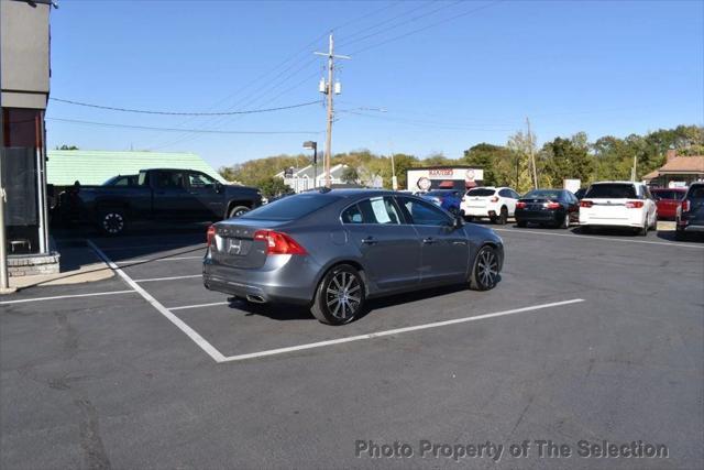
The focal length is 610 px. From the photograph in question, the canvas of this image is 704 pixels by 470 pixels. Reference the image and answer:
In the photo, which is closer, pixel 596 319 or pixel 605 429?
pixel 605 429

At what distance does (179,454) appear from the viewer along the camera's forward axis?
374 centimetres

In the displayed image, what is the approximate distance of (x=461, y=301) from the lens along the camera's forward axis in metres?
8.38

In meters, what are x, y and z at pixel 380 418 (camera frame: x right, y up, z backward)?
(0.20, -1.30, -4.31)

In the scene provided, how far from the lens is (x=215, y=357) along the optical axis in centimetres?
575

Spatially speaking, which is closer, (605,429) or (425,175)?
(605,429)

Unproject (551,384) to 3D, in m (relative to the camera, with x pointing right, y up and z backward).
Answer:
(1.65, -1.24, -5.06)

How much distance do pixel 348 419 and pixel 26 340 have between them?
3899 mm

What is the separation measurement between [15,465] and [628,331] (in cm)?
605

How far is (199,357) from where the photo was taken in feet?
18.9

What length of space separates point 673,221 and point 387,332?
27.2 m

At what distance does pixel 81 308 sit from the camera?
7859 mm

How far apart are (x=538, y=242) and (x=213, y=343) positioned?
1289 centimetres

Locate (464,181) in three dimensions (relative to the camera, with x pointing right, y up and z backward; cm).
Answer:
(1110, 530, -6006)

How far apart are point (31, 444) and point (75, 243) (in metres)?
13.2

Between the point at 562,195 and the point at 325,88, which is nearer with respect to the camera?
the point at 562,195

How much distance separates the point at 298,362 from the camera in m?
5.59

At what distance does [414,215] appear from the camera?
317 inches

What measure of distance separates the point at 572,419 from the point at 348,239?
3.38 m

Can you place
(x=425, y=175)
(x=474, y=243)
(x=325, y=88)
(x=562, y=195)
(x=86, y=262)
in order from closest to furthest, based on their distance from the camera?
(x=474, y=243), (x=86, y=262), (x=562, y=195), (x=325, y=88), (x=425, y=175)

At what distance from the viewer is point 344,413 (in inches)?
173

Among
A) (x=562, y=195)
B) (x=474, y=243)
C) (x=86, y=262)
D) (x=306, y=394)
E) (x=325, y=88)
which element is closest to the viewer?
(x=306, y=394)

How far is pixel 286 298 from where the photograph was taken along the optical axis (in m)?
6.53
